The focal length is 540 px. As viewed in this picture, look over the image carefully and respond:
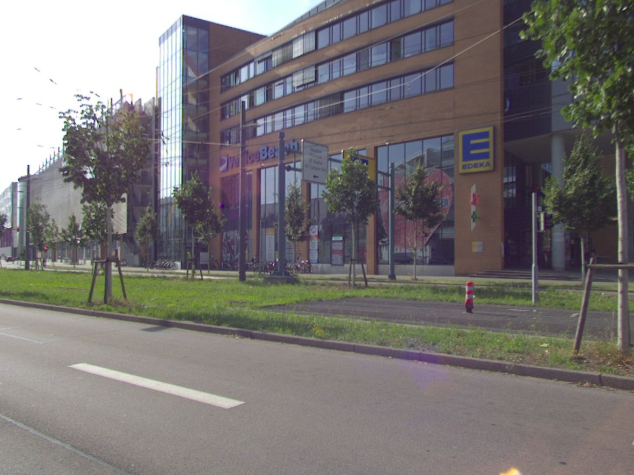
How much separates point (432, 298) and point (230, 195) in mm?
46381

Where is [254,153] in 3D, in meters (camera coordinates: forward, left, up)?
(55.52, 6.52, 8.48)

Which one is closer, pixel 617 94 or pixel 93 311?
pixel 617 94

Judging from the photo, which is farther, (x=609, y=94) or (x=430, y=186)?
(x=430, y=186)

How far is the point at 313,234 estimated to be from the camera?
1956 inches

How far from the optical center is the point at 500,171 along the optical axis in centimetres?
3874

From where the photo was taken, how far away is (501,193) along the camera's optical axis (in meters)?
38.7

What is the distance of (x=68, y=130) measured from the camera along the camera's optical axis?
1361 cm

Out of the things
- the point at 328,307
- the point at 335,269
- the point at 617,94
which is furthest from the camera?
the point at 335,269

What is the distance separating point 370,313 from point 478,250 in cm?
2684

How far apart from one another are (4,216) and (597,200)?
51542mm

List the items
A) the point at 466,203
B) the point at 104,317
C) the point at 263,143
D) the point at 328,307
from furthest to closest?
the point at 263,143 > the point at 466,203 > the point at 328,307 > the point at 104,317

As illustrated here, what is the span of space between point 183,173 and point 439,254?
33807 millimetres

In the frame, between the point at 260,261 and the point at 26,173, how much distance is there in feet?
76.5

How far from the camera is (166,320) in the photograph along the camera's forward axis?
10459 millimetres

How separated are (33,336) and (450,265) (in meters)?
40.3

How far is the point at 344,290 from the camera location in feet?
75.8

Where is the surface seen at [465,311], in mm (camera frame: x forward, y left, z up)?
(15123, -4025, -1981)

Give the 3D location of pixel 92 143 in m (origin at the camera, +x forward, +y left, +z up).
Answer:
(13.62, 5.90, 2.40)

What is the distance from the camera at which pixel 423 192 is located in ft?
117

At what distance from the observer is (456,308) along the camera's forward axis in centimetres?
1633

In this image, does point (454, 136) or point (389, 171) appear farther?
point (454, 136)

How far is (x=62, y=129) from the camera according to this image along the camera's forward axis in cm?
1385
